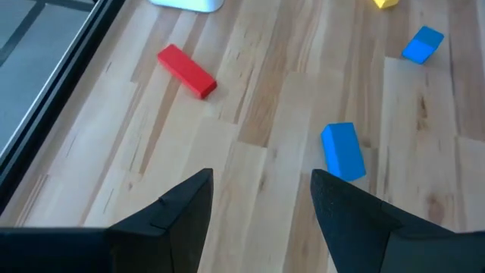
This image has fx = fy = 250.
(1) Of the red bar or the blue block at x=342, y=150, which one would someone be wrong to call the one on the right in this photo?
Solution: the red bar
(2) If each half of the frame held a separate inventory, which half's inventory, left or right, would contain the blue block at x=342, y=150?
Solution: right
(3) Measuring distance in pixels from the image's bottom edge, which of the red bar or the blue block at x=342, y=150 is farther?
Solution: the red bar
